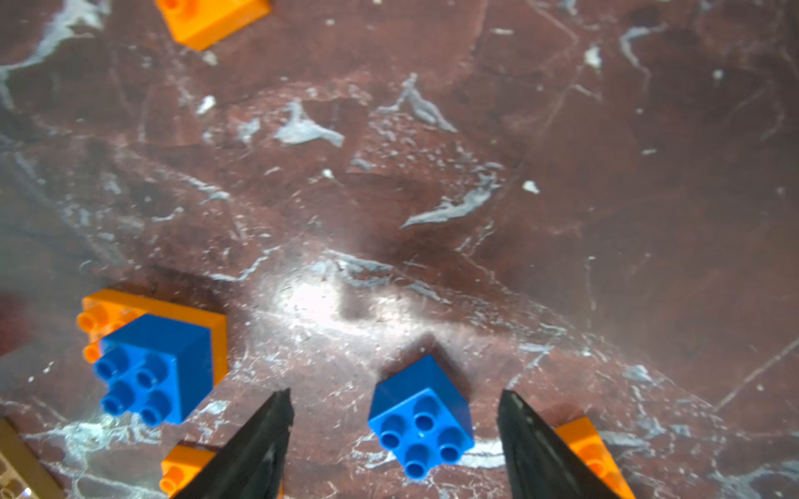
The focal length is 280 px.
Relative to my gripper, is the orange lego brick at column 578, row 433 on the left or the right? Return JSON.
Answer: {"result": "right"}
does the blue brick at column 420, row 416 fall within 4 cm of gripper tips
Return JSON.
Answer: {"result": true}
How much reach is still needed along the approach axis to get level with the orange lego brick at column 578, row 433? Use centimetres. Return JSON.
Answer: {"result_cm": 1.1}
